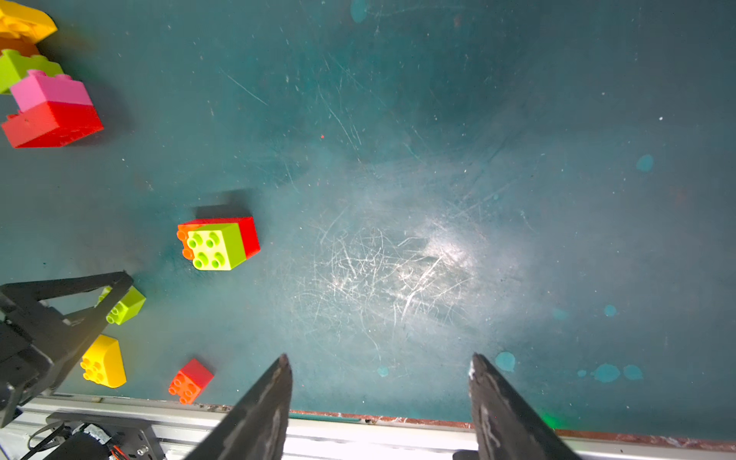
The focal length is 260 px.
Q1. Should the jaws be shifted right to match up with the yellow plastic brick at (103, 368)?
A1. no

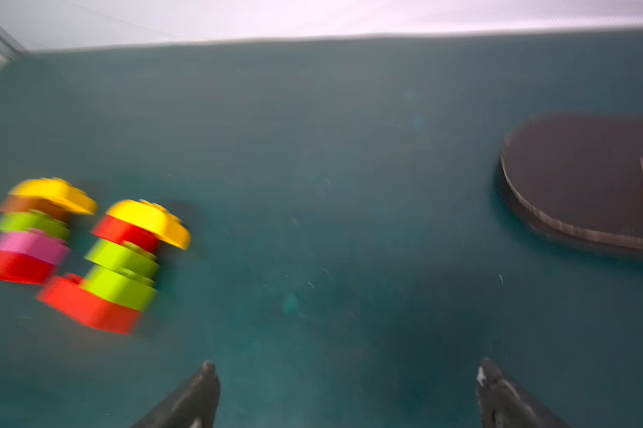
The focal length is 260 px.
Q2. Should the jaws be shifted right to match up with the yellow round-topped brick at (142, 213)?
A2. no

